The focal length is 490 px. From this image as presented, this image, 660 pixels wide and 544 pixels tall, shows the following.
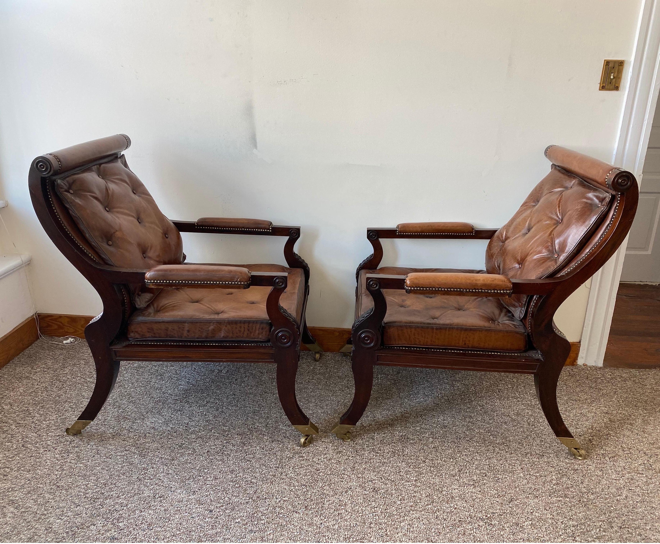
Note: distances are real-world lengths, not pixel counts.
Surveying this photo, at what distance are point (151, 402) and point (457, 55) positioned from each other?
6.16 ft

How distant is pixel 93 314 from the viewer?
248cm

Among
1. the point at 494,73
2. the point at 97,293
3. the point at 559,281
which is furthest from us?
the point at 97,293

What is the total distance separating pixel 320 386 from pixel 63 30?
6.08 ft

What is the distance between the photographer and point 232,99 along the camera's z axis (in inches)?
81.7

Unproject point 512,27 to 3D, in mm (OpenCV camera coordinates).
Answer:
(710, -952, 1904)

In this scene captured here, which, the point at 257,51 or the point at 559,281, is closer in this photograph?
the point at 559,281

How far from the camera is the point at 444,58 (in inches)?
77.3

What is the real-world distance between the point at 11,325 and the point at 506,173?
2371mm

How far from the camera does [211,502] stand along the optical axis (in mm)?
1533

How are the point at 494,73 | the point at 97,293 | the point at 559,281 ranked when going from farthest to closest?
the point at 97,293 → the point at 494,73 → the point at 559,281

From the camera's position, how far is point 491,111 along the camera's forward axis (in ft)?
6.63

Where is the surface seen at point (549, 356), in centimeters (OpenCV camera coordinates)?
(75, 29, 168)

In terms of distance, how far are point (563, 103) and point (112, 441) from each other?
2.19 meters

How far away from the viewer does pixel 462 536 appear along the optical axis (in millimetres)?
1432

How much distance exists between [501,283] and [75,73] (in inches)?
76.2

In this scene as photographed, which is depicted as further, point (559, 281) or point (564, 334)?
point (564, 334)

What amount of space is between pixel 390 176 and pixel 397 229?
0.77ft

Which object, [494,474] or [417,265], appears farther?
[417,265]

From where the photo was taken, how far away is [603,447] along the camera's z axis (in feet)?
5.93

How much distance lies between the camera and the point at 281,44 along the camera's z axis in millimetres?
1985

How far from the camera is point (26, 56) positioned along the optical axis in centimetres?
209

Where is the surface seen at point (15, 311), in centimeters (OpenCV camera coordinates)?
(-150, 19, 234)
